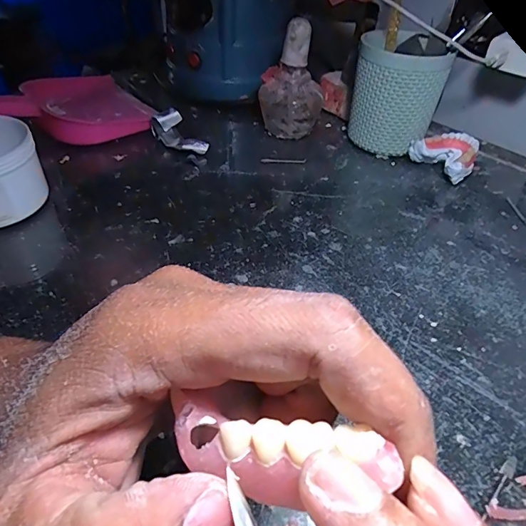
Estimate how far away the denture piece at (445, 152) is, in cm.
45.3
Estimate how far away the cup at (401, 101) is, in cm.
46.2
